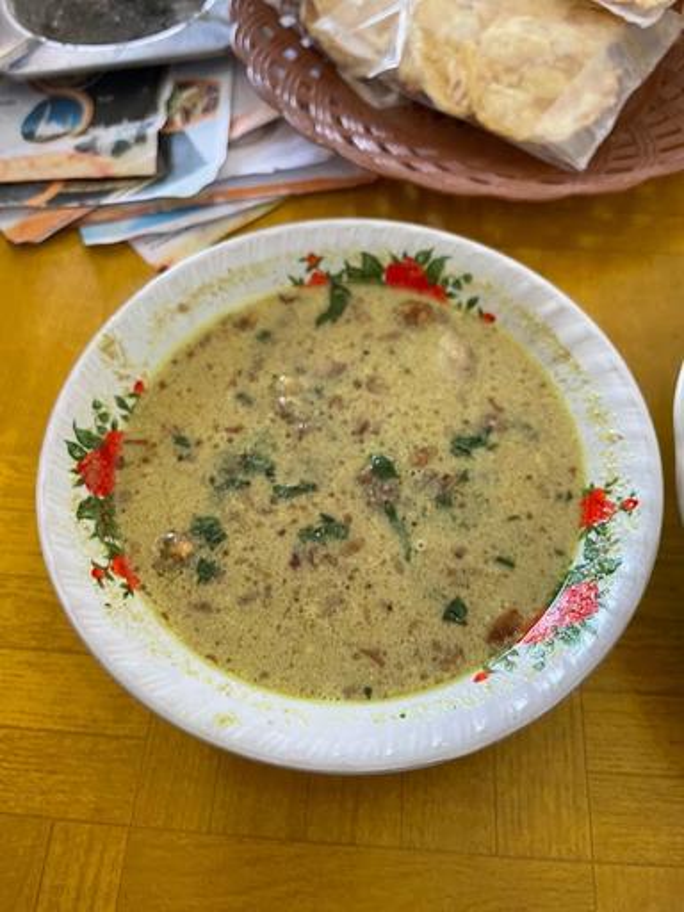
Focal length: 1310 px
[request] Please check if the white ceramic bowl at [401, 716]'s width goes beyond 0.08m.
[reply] yes
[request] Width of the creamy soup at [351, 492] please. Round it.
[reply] 0.14m
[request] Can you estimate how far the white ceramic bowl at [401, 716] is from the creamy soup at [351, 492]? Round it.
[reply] 0.08m
